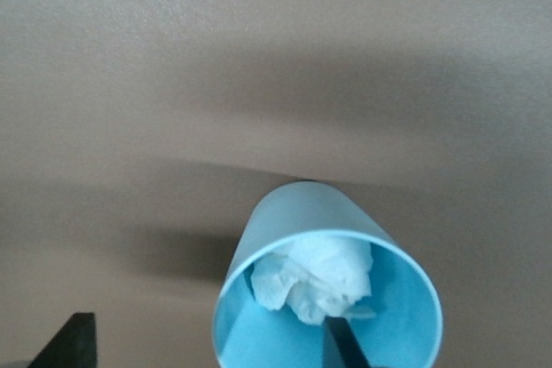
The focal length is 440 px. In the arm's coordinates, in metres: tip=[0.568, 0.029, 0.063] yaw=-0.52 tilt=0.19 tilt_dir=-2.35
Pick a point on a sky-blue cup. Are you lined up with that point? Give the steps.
Sky-blue cup: at (268, 350)
Going straight down, the gripper lands at: (223, 262)
Gap right in the image ≈ 0.023 m
Gap up in the image ≈ -0.008 m
Image right, in the arm's axes = (cos(yaw), sin(yaw)) = (cos(-0.52), sin(-0.52)) = (0.868, -0.497)
Image up, in the arm's axes = (-sin(yaw), cos(yaw)) = (0.497, 0.868)
Move = gap right · image right + gap up · image up = 0.023 · (0.868, -0.497) + (-0.008) · (0.497, 0.868) = (0.016, -0.018) m
New position = tip + move = (0.568, 0.029) + (0.016, -0.018) = (0.584, 0.011) m
Distance to move = √(0.016² + (-0.018)²) = 0.024 m
Lined up (within 0.02 m)? 0.024 ≥ 0.02, so no
